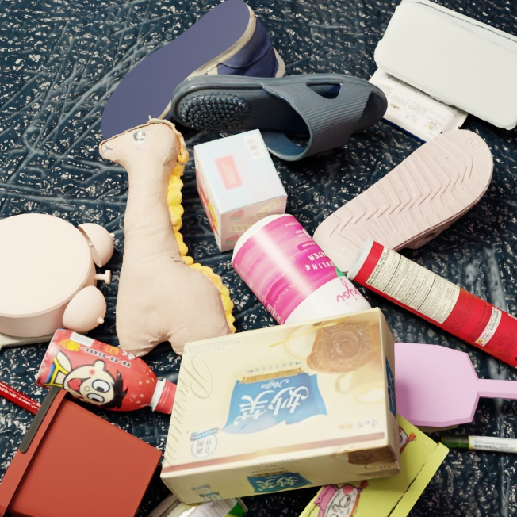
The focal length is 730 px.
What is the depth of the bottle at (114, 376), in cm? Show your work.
Opposite edges: (45, 354), (173, 400)
True size across the line of sight ~ 13.9 cm
Size in pixels = sqrt((173 - 45)**2 + (400 - 354)**2) = 136 px
Depth = focal length * true size / size in pixels = 730 * 13.9 / 136 = 74.6 cm
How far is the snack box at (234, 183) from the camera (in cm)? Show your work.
Opposite edges: (195, 145), (232, 248)
True size across the line of sight ~ 12.5 cm
Size in pixels = sqrt((232 - 195)**2 + (248 - 145)**2) = 109 px
Depth = focal length * true size / size in pixels = 730 * 12.5 / 109 = 83.7 cm
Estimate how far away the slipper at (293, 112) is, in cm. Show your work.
Opposite edges: (171, 112), (386, 109)
True size across the line of sight ~ 25.2 cm
Size in pixels = sqrt((386 - 171)**2 + (112 - 109)**2) = 215 px
Depth = focal length * true size / size in pixels = 730 * 25.2 / 215 = 85.6 cm
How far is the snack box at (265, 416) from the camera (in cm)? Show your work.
Opposite edges: (168, 427), (395, 395)
True size across the line of sight ~ 21.2 cm
Size in pixels = sqrt((395 - 168)**2 + (427 - 395)**2) = 229 px
Depth = focal length * true size / size in pixels = 730 * 21.2 / 229 = 67.6 cm
